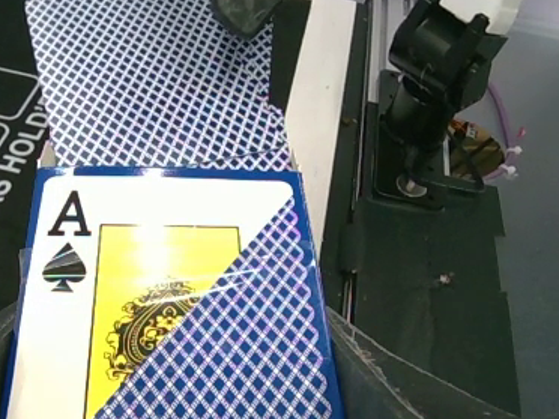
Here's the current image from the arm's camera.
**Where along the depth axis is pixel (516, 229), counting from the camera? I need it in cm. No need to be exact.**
60 cm

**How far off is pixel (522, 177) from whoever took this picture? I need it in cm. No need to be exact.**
65 cm

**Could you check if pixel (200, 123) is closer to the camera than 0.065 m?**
no

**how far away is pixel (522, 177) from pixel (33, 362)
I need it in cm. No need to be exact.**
62 cm

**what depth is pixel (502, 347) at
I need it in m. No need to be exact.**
0.50 m

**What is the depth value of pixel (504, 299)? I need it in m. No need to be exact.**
0.54 m

